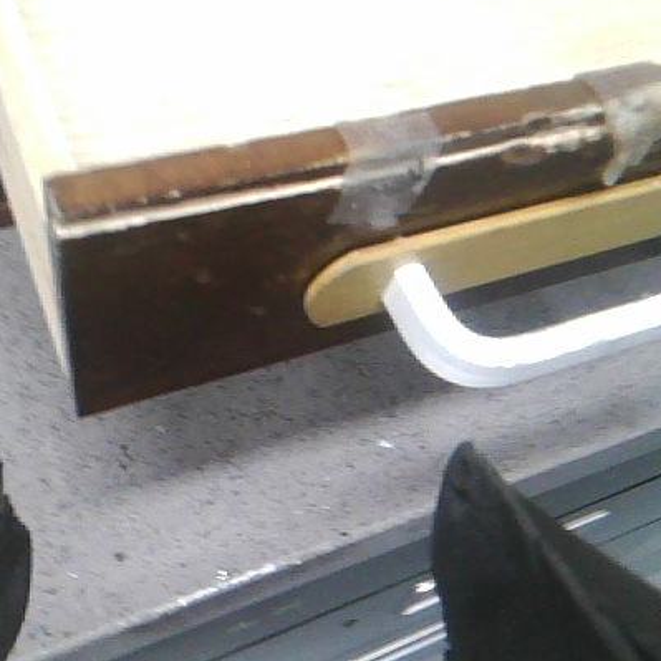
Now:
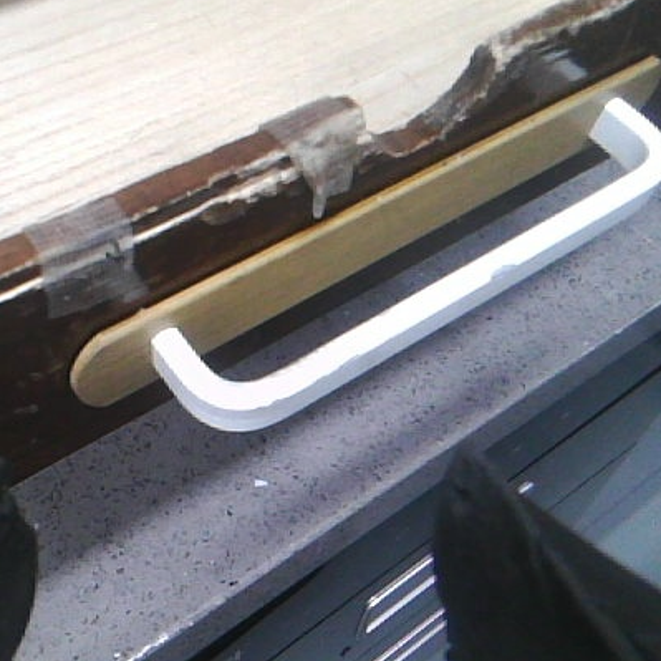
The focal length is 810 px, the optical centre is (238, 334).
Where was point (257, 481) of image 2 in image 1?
[382, 441]
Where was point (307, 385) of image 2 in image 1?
[550, 353]
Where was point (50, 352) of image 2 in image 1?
[306, 257]
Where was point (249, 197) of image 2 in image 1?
[550, 147]
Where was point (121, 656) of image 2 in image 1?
[226, 575]
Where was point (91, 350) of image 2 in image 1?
[343, 266]
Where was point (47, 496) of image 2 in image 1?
[173, 404]
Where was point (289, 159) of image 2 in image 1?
[602, 117]
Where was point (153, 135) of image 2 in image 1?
[388, 69]
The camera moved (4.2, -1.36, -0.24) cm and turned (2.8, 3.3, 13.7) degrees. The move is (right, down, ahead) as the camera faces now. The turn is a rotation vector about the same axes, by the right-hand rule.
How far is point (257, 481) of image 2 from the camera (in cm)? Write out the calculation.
Same point in image 1: (382, 441)
Lens distortion: small
Corrected for the turn = (382, 441) rotated by (-2.8, -3.3, -13.7) degrees = (361, 448)
Disparity in x = 361 - 257 = 104 px
Pixels from centre = 361 - 238 = 123 px
Depth = (focal length × move right - pixels from centre × move ahead) / disparity = (810 × 4.2 - 123 × (-0.24)) / 104 = (3402 - (-29.52)) / 104 = 3431.52 / 104 = 33.0 cm
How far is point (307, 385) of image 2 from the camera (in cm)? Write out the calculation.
Same point in image 1: (550, 353)
Lens distortion: small
Corrected for the turn = (550, 353) rotated by (-2.8, -3.3, -13.7) degrees = (498, 324)
Disparity in x = 498 - 307 = 191 px
Pixels from centre = 498 - 238 = 260 px
Depth = (focal length × move right - pixels from centre × move ahead) / disparity = (810 × 4.2 - 260 × (-0.24)) / 191 = (3402 - (-62.4)) / 191 = 3464.4 / 191 = 18.1 cm
